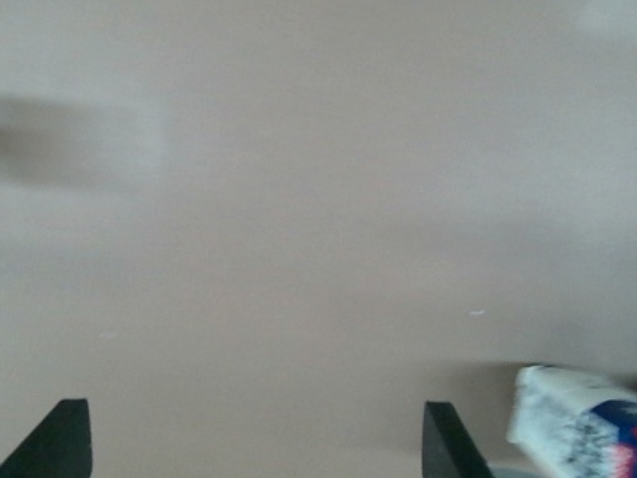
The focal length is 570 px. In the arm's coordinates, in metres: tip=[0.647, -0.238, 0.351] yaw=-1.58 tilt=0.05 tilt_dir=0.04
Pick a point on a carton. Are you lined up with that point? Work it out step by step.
Carton: pixel (615, 458)
Spot straight below the gripper: (282, 273)
Error right in the picture ~ 0.224 m
Error up in the picture ~ -0.108 m
Picture right, in the arm's axes = (cos(yaw), sin(yaw)) = (cos(-1.58), sin(-1.58)) = (-0.009, -1.000)
Picture up, in the arm's axes = (-sin(yaw), cos(yaw)) = (1.000, -0.009)
Move = error right * picture right + error up * picture up = 0.224 * (-0.009, -1.000) + (-0.108) * (1.000, -0.009) = (-0.110, -0.223) m
New position = tip + move = (0.647, -0.238) + (-0.110, -0.223) = (0.537, -0.461) m
Length of the move = sqrt((-0.110)**2 + (-0.223)**2) = 0.249 m
Lined up (within 0.02 m)? 0.249 >= 0.02, so no
